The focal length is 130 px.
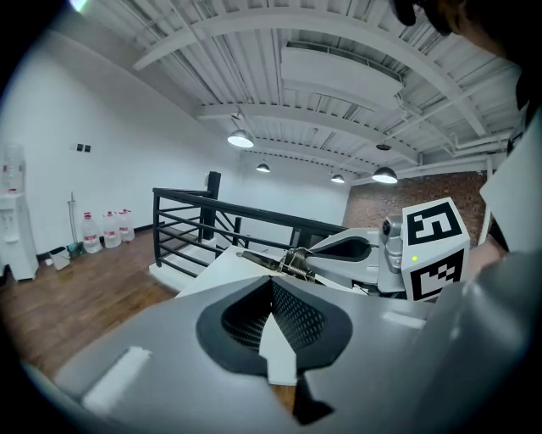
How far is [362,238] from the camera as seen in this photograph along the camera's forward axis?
0.156 meters

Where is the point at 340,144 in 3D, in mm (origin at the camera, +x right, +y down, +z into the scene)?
(2143, -2236, 3440)

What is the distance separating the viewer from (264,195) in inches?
254.30

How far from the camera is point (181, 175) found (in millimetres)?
2664

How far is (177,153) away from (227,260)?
10.151ft

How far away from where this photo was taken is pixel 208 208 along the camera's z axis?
955 millimetres

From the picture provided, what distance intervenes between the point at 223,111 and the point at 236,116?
77.2 cm

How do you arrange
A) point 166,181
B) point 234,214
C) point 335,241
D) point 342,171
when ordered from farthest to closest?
point 342,171
point 166,181
point 234,214
point 335,241

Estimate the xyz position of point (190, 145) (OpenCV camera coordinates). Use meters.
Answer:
(-2.066, -1.765, 2.649)

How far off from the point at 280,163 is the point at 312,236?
4.305m

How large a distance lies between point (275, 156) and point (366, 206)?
478.3 centimetres

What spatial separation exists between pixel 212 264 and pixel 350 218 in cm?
655.0

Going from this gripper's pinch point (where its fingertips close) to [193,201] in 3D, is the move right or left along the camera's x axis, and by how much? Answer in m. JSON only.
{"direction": "left", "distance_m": 0.661}

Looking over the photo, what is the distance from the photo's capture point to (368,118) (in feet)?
6.069

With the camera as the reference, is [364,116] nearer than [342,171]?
Yes

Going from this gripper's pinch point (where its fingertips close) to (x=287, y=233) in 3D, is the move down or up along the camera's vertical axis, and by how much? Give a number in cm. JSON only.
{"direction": "down", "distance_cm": 85.9}

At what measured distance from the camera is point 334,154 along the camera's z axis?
4145mm

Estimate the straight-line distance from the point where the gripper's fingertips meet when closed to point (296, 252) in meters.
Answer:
0.081

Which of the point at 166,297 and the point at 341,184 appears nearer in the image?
the point at 166,297

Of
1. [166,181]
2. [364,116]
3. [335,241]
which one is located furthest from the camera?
[166,181]

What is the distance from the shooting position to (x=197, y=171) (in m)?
3.229

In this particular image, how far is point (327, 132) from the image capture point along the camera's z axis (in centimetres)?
297.8

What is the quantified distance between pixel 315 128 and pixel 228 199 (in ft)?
14.595

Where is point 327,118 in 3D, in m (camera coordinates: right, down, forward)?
(1.147, -2.044, 2.181)

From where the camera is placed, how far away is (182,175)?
2687 millimetres

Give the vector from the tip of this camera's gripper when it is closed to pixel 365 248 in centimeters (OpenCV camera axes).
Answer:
(12.3, -0.6, 4.5)

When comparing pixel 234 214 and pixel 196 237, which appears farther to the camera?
pixel 196 237
